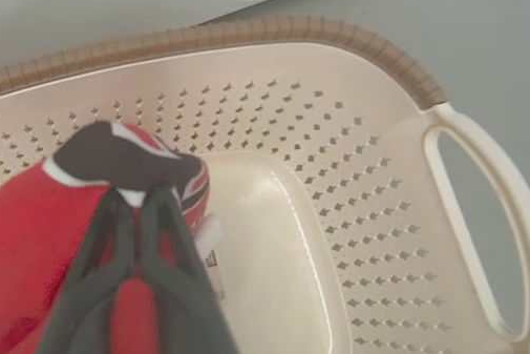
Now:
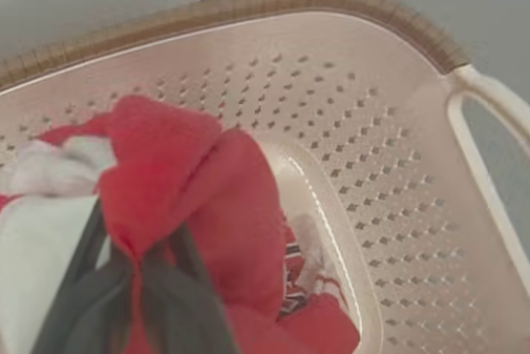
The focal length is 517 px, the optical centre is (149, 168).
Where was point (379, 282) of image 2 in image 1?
[351, 301]
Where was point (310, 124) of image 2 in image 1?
[296, 147]
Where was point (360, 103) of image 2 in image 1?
[345, 131]
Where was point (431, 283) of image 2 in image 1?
[400, 304]
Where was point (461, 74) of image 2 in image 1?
[439, 110]
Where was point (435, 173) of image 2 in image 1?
[409, 201]
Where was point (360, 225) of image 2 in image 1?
[336, 246]
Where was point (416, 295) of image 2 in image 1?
[384, 316]
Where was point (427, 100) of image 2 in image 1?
[407, 132]
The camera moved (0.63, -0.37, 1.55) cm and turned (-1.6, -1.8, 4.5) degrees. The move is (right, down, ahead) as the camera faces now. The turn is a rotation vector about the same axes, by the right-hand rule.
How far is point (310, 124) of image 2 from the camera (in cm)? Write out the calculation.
Same point in image 1: (296, 147)
Lens distortion: small
Without the rotation = (296, 147) rotated by (1.6, 1.8, -4.5) degrees = (311, 120)
Disparity in y = 120 - 124 = -4 px, too small to triangulate
Depth ~ 31.8 cm
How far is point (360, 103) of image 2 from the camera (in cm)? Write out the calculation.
Same point in image 1: (345, 131)
Lens distortion: small
Without the rotation = (345, 131) rotated by (1.6, 1.8, -4.5) degrees = (360, 100)
Disparity in y = 100 - 103 = -3 px, too small to triangulate
Depth ~ 27.6 cm
